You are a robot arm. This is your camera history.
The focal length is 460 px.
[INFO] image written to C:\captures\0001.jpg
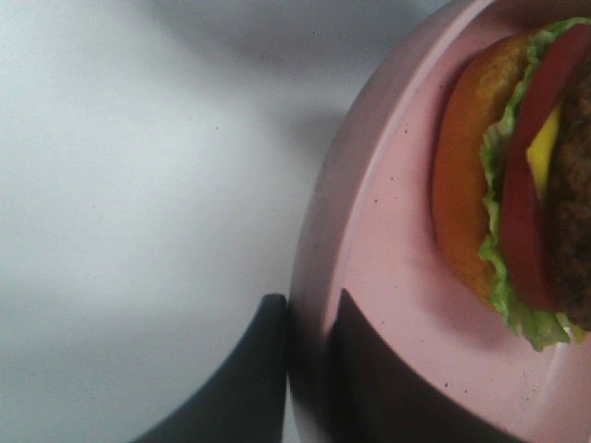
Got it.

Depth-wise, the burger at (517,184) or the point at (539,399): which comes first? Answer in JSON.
{"value": "burger at (517,184)"}

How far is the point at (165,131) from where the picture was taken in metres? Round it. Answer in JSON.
{"value_m": 0.21}

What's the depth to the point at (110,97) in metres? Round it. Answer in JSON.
{"value_m": 0.19}

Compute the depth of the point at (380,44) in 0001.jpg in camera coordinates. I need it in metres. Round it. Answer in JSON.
{"value_m": 0.28}

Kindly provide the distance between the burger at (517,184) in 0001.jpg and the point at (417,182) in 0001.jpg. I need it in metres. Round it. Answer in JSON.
{"value_m": 0.03}

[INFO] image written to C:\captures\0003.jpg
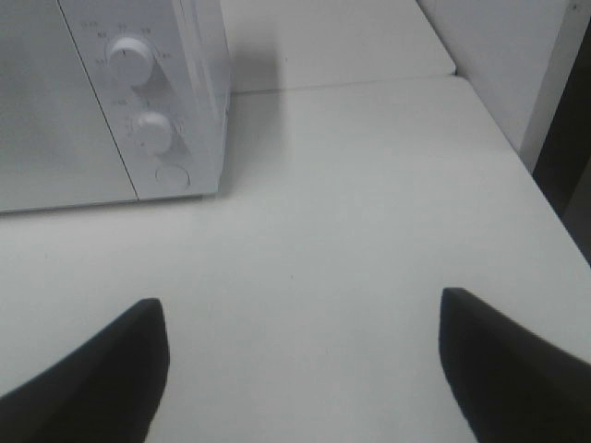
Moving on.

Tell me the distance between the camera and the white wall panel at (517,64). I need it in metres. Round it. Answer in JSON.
{"value_m": 0.57}

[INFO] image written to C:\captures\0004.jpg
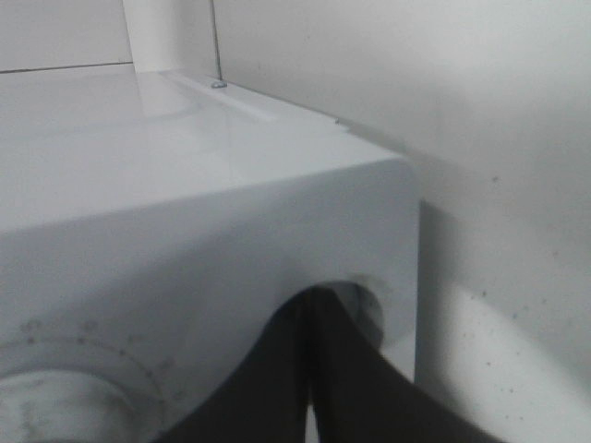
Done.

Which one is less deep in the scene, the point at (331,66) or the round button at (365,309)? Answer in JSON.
{"value": "round button at (365,309)"}

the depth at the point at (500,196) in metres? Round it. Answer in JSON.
{"value_m": 0.11}

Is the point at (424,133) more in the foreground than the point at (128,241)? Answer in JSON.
{"value": false}

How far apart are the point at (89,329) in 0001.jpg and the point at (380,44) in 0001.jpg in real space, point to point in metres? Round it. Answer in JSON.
{"value_m": 0.22}

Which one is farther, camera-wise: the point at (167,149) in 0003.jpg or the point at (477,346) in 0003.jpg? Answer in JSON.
{"value": "point at (167,149) in 0003.jpg"}

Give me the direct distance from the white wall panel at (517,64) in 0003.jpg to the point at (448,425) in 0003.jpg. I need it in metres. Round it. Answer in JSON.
{"value_m": 0.43}

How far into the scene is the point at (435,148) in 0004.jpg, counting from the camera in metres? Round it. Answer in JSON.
{"value_m": 0.13}

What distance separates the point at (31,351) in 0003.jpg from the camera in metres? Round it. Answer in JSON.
{"value_m": 0.08}

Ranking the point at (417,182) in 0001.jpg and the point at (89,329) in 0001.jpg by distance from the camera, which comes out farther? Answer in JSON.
{"value": "point at (89,329) in 0001.jpg"}

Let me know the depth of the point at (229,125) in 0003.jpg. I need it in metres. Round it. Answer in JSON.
{"value_m": 0.67}

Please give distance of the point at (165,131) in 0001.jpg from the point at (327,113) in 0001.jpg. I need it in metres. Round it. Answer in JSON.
{"value_m": 0.10}

